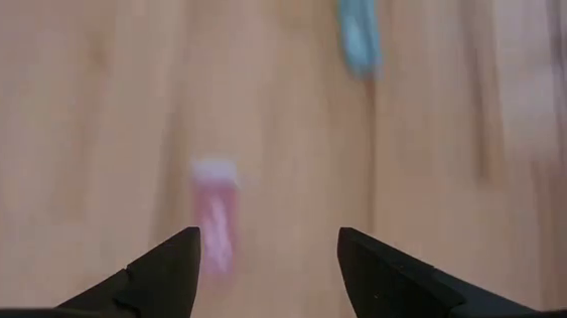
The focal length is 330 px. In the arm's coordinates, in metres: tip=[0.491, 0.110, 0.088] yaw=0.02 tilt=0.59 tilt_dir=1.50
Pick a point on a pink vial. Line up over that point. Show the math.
Pink vial: at (216, 217)
Spot straight below the gripper: (251, 247)
Gap right in the image: about -0.022 m
Gap up in the image: about 0.017 m
Image right, in the arm's axes = (cos(yaw), sin(yaw)) = (cos(0.02), sin(0.02)) = (1.000, 0.020)
Image up, in the arm's axes = (-sin(yaw), cos(yaw)) = (-0.020, 1.000)
Move = gap right * image right + gap up * image up = -0.022 * (1.000, 0.020) + 0.017 * (-0.020, 1.000) = (-0.022, 0.017) m
New position = tip + move = (0.491, 0.110) + (-0.022, 0.017) = (0.469, 0.127) m
Distance to move = sqrt((-0.022)^2 + 0.017^2) = 0.028 m
Lined up to begin with (within 0.02 m)? 0.028 >= 0.02, so no
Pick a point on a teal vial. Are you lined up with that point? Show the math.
Teal vial: at (359, 37)
Spot straight below the gripper: (251, 247)
Gap right in the image: about 0.074 m
Gap up in the image: about 0.140 m
Image right, in the arm's axes = (cos(yaw), sin(yaw)) = (cos(0.02), sin(0.02)) = (1.000, 0.020)
Image up, in the arm's axes = (-sin(yaw), cos(yaw)) = (-0.020, 1.000)
Move = gap right * image right + gap up * image up = 0.074 * (1.000, 0.020) + 0.140 * (-0.020, 1.000) = (0.071, 0.141) m
New position = tip + move = (0.491, 0.110) + (0.071, 0.141) = (0.562, 0.251) m
Distance to move = sqrt(0.071^2 + 0.141^2) = 0.158 m
Lined up (within 0.02 m)? 0.158 >= 0.02, so no
